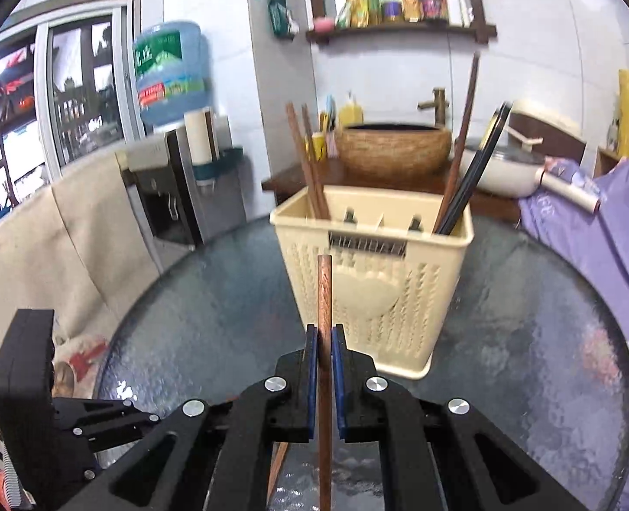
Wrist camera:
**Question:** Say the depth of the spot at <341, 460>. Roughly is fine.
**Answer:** About 170 millimetres.

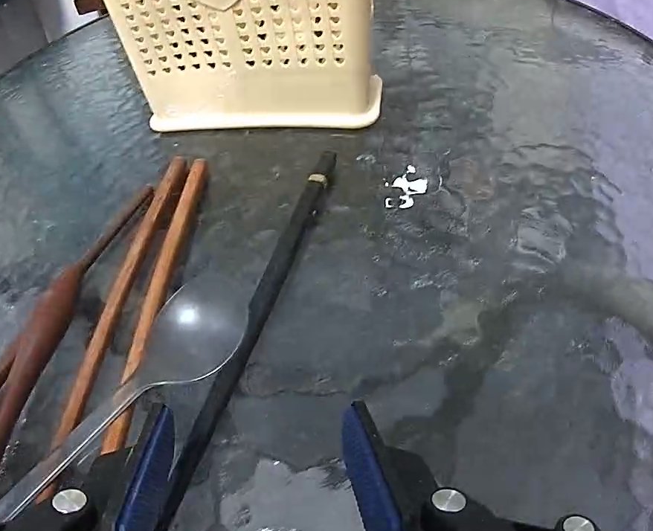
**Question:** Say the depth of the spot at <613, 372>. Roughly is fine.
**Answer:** About 135 millimetres.

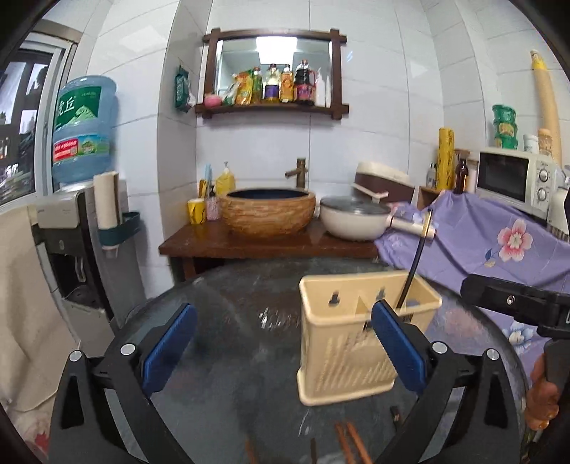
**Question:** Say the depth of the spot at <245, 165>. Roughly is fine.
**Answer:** About 1068 millimetres.

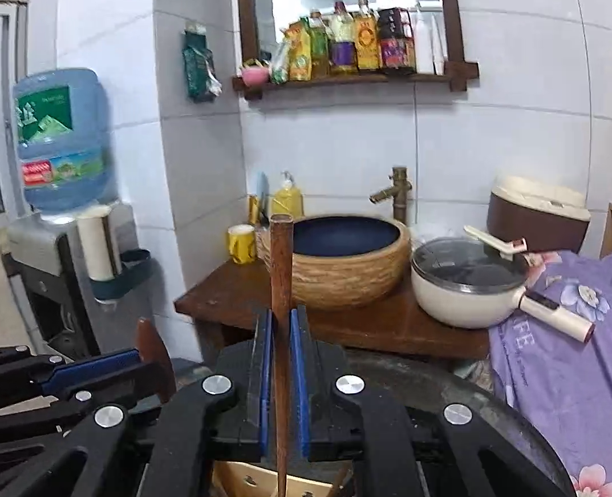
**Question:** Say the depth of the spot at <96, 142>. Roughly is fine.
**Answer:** About 812 millimetres.

